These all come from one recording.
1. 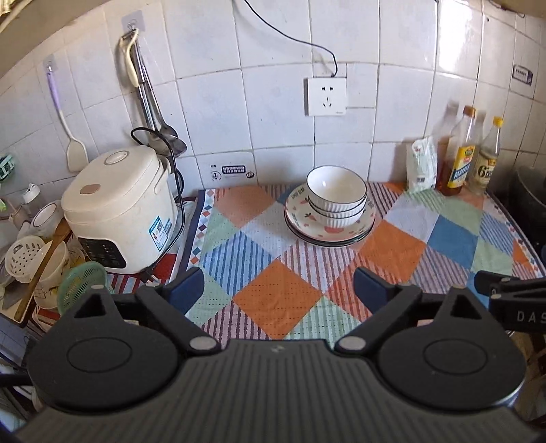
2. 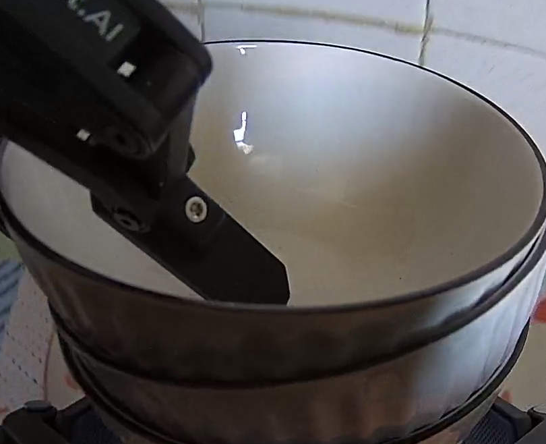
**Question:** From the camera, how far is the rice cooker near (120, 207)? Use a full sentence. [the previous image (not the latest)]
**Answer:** Looking through the camera, the rice cooker near (120, 207) is about 39 cm away.

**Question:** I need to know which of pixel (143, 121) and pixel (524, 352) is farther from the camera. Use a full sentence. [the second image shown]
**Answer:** Of pixel (143, 121) and pixel (524, 352), the one sitting further away is pixel (524, 352).

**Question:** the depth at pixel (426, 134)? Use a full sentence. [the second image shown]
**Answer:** The depth of pixel (426, 134) is 13 cm.

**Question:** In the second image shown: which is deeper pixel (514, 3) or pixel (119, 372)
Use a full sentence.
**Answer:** Of pixel (514, 3) and pixel (119, 372), the more distant from the viewpoint is pixel (514, 3).

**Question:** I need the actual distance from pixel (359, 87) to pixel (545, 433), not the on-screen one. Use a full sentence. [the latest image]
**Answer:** The vector from pixel (359, 87) to pixel (545, 433) has a length of 10 cm.

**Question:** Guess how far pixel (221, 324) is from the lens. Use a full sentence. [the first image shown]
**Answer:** In camera coordinates, pixel (221, 324) has a depth of 41 cm.

